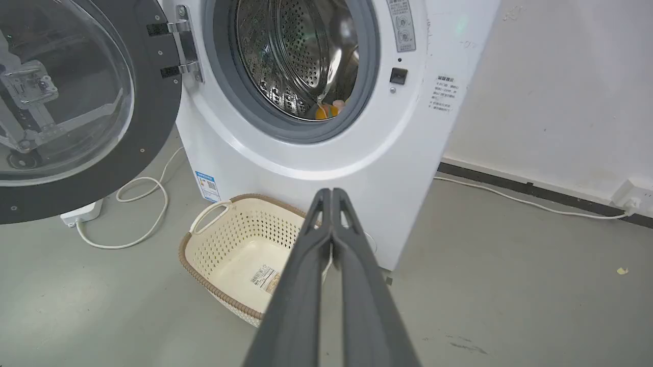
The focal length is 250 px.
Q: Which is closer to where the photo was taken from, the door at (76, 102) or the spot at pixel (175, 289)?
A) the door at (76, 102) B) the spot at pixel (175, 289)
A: A
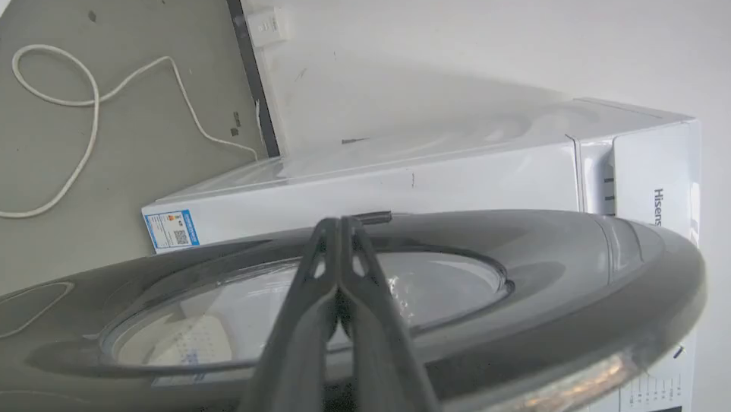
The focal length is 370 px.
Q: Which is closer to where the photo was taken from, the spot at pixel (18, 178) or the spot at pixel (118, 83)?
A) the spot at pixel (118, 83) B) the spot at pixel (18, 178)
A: B
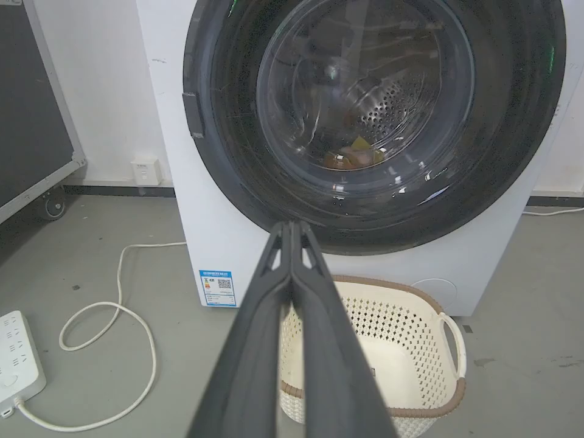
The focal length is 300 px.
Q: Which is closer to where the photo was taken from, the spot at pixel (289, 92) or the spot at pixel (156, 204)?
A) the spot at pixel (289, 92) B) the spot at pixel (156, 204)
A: A
